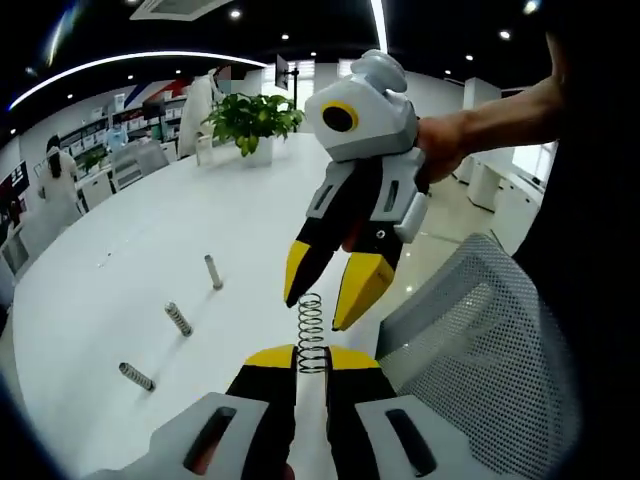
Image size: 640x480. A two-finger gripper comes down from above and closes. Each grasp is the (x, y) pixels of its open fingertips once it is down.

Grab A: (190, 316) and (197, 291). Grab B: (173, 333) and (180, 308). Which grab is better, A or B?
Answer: B

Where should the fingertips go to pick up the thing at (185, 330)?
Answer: [[168, 329], [189, 312]]

